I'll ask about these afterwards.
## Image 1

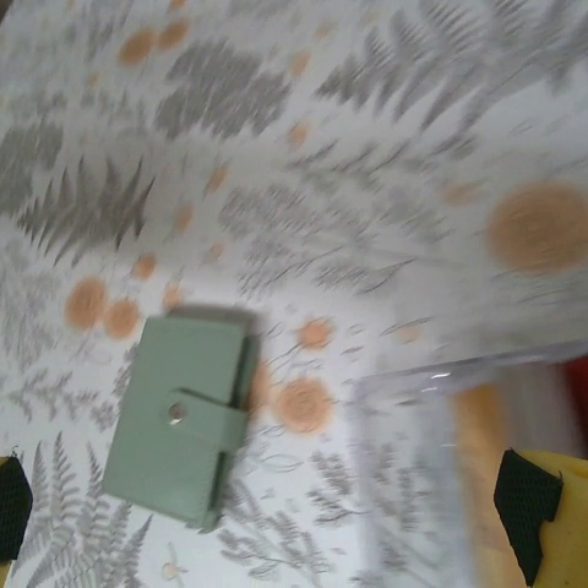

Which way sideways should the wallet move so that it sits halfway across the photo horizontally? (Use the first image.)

Right.

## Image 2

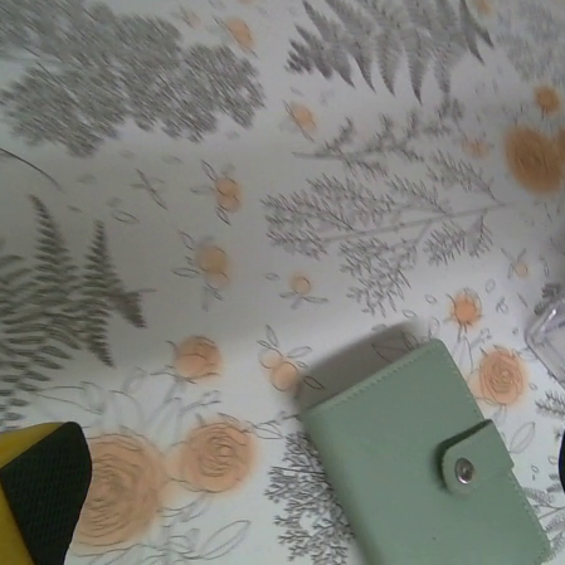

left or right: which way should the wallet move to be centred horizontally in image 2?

Left.

